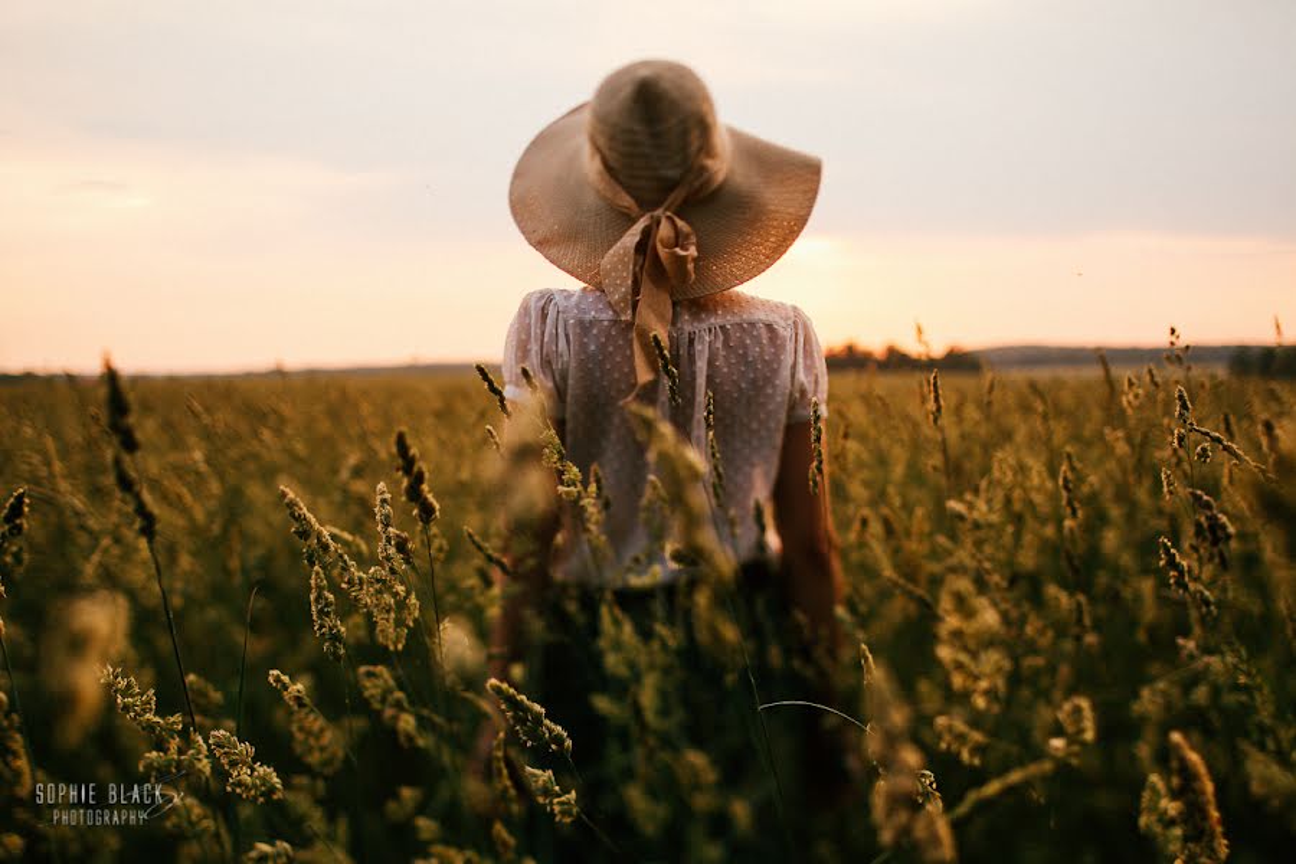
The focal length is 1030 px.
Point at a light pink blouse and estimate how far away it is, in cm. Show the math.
Position in the image: (706, 357)
Endpoints: (510, 398), (827, 392)
Size in pixels = √((827 − 510)² + (398 − 392)²) = 317 px
Physical size ≈ 43.5 cm
Depth = focal length × physical size ÷ size in pixels = 1030 × 43.5 ÷ 317 = 141.3 cm
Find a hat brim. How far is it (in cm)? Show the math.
Position in the image: (716, 218)
Endpoints: (509, 200), (808, 215)
Size in pixels = √((808 − 509)² + (215 − 200)²) = 299 px
Physical size ≈ 41.0 cm
Depth = focal length × physical size ÷ size in pixels = 1030 × 41.0 ÷ 299 = 141.2 cm
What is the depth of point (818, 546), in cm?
156.6
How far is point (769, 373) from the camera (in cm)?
142.4
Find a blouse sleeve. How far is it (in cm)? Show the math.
Position in the image: (536, 352)
Endpoints: (534, 291), (550, 416)
Size in pixels = √((550 − 534)² + (416 − 291)²) = 126 px
Physical size ≈ 17.0 cm
Depth = focal length × physical size ÷ size in pixels = 1030 × 17.0 ÷ 126 = 139.0 cm
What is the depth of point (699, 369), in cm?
137.5
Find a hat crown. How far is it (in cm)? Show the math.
Position in the image: (653, 127)
Endpoints: (647, 208), (658, 61)
Size in pixels = √((658 − 647)² + (208 − 61)²) = 147 px
Physical size ≈ 18.2 cm
Depth = focal length × physical size ÷ size in pixels = 1030 × 18.2 ÷ 147 = 127.5 cm
